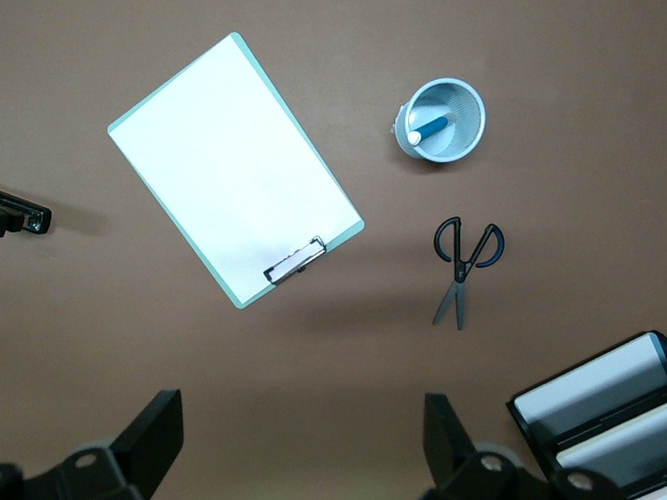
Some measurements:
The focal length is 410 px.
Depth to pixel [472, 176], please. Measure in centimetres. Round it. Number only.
56
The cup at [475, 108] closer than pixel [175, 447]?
no
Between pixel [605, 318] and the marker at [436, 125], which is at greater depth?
pixel [605, 318]
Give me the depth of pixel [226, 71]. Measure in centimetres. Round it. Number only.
54
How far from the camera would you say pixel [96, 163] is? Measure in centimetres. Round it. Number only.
57
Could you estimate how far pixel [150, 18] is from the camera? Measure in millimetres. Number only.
535
